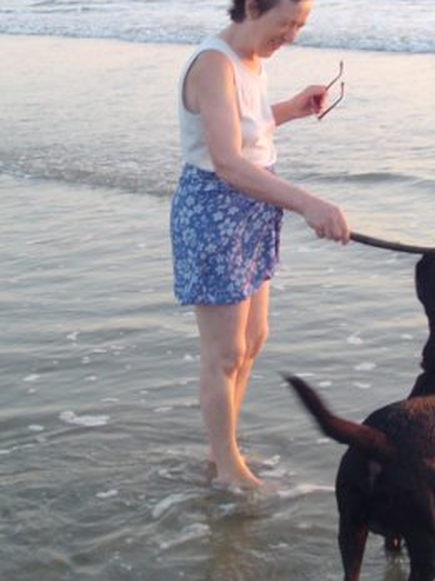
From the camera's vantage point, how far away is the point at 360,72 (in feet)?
52.4

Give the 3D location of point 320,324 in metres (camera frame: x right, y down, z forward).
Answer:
(0.56, 0.18, 5.64)

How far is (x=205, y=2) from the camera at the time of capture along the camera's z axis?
3764 centimetres

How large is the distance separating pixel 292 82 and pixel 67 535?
12.0 m

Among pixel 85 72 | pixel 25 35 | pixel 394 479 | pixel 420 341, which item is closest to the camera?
pixel 394 479

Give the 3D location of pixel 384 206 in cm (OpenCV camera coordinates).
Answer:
(128, -64, 792)

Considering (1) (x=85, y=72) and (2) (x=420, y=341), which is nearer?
(2) (x=420, y=341)

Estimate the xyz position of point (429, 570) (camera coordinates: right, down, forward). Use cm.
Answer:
(59, 77, 291)

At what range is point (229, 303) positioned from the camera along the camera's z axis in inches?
150

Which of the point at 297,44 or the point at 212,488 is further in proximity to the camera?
the point at 297,44

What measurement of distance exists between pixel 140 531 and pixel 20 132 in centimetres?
896

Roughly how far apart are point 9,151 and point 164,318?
5.64 m

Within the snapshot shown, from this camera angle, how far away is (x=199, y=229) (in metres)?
3.72

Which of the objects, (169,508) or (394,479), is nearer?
(394,479)

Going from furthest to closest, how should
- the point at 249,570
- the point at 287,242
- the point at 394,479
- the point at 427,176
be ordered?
the point at 427,176, the point at 287,242, the point at 249,570, the point at 394,479

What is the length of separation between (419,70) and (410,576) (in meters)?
13.6

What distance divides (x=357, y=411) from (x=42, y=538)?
1551 mm

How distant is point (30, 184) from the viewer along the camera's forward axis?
9.45 metres

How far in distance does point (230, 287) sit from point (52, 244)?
3846mm

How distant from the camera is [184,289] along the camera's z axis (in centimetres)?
382

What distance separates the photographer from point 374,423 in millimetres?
2965

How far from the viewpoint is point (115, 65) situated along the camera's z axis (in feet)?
61.6

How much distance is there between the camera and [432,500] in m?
2.87
